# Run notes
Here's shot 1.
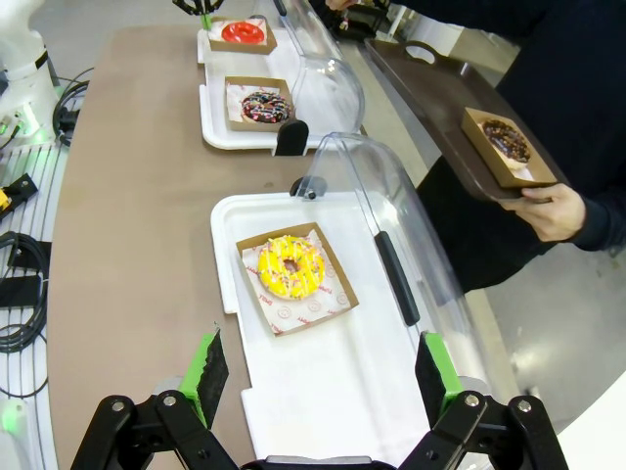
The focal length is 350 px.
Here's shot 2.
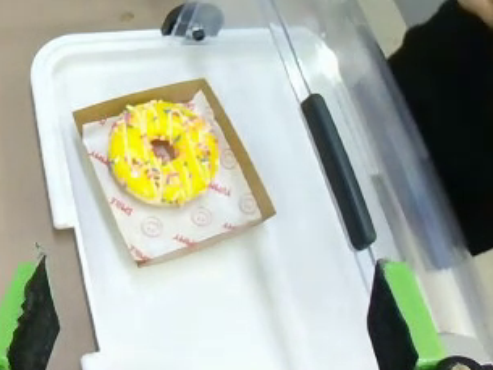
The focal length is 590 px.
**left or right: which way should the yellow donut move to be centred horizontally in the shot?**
right

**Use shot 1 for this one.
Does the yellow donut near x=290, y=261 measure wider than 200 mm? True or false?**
False.

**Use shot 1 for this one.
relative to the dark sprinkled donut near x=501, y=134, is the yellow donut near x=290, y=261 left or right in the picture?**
left

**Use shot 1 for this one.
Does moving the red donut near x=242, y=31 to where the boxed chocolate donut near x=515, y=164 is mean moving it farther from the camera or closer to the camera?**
closer

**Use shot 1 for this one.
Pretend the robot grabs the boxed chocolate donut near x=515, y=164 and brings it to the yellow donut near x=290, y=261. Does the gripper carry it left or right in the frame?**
left

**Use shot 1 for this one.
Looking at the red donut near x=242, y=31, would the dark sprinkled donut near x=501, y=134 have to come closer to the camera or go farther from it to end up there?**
farther

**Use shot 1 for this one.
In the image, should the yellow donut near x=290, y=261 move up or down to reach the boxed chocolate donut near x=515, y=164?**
up

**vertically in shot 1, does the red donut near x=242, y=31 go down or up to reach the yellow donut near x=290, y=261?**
down

